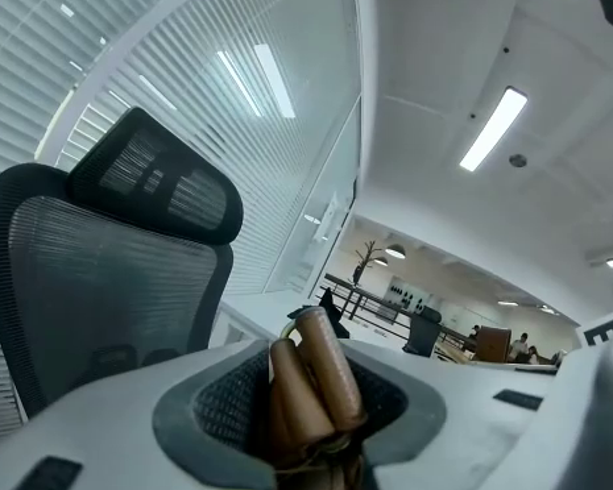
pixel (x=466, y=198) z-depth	297.0 cm
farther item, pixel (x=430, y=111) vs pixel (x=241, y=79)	Pixel (x=430, y=111)
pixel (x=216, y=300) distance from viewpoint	51.0 cm
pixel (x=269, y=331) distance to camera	70.1 cm
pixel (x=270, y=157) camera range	71.2 cm
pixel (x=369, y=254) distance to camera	292.2 cm
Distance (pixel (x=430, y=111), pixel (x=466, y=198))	171.9 cm
